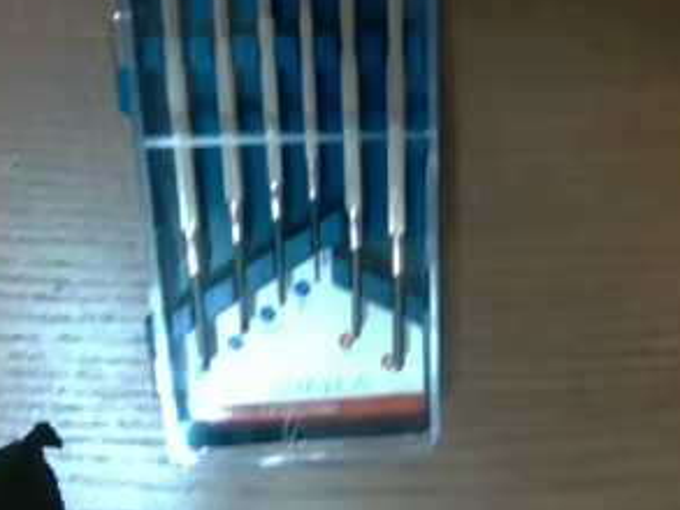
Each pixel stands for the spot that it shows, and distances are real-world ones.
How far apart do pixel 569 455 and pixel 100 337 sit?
13.6 cm

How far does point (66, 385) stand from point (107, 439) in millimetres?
19

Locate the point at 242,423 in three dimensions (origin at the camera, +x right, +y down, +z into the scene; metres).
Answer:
(-0.026, 0.046, 0.211)

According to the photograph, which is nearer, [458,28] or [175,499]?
[458,28]

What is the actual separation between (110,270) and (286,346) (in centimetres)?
4.9

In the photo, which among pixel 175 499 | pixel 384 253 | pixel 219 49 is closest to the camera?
pixel 219 49

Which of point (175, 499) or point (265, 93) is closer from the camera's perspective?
point (265, 93)

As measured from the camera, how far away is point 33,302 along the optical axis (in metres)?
0.201

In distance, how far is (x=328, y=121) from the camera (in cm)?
18.1

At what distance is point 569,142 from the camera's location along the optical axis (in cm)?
19.0

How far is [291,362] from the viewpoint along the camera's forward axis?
205mm

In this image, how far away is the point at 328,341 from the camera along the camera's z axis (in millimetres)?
203

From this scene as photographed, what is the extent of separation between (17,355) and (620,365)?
0.164m

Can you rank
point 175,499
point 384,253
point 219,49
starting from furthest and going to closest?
point 175,499 → point 384,253 → point 219,49

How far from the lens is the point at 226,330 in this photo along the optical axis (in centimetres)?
20.1

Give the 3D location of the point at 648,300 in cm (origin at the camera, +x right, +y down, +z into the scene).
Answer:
(8.6, 1.3, 20.4)

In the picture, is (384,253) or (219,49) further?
(384,253)

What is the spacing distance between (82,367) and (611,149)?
151mm

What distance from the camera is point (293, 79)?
17.8cm

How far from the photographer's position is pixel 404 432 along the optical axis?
0.701 feet

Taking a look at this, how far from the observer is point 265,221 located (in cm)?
19.1

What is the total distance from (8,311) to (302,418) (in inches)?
3.20

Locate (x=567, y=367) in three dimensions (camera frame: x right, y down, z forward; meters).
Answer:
(0.065, 0.032, 0.210)
